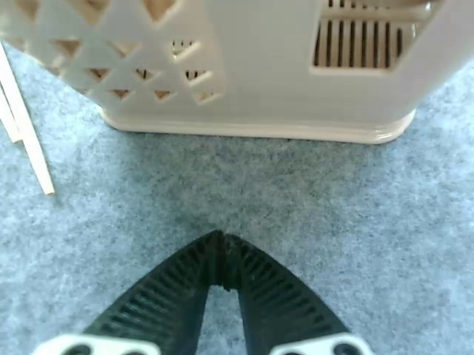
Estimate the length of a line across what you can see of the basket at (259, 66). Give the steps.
Real size ≈ 12.4 cm
Opposite edges: (49, 71), (455, 71)
Apparent size = 455 − 49 = 406 px
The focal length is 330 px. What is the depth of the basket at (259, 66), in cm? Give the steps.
Depth = focal length × real size / apparent size = 330 × 12.4 / 406 = 10.1 cm
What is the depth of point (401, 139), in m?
0.145
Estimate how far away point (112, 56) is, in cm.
9.6
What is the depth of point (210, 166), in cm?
15.0
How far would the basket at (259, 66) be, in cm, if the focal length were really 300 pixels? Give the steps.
Depth = focal length × real size / apparent size = 300 × 12.4 / 406 = 9.2 cm
